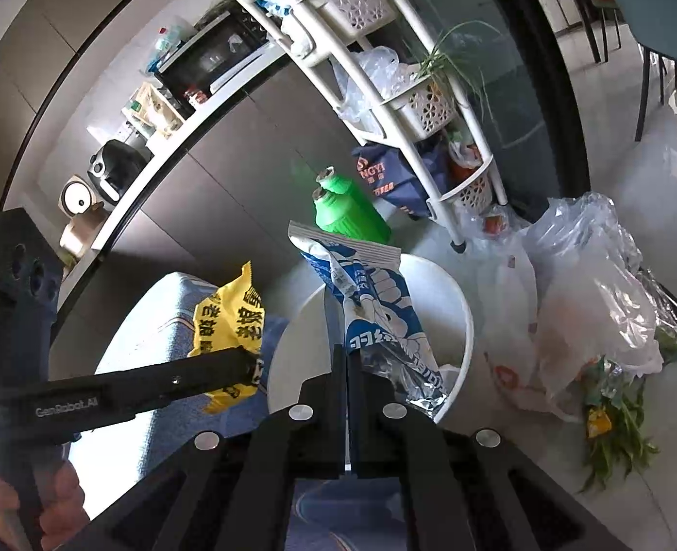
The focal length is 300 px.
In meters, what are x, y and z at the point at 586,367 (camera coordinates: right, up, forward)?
(0.379, -0.139, 0.323)

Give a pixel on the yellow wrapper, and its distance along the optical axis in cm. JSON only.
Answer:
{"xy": [231, 316], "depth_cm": 16.9}

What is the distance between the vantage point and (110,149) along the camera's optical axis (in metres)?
1.01

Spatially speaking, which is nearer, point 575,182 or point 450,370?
point 450,370

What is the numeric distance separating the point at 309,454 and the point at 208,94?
52.93 inches

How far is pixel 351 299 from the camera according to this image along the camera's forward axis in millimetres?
137

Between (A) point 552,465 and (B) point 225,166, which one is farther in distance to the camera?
(B) point 225,166

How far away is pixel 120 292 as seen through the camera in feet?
3.40

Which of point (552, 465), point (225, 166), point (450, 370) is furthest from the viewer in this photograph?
point (225, 166)

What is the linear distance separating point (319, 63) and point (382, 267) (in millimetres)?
848

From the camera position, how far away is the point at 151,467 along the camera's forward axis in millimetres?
154

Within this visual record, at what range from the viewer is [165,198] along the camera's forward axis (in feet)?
3.30

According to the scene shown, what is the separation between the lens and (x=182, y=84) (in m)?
0.97

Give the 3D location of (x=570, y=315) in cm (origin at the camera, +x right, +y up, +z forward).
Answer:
(38.5, -6.4, 38.3)

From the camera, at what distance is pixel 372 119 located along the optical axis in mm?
688

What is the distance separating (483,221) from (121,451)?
0.90m

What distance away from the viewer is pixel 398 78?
621 millimetres

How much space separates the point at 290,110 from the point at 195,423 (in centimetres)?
105.4
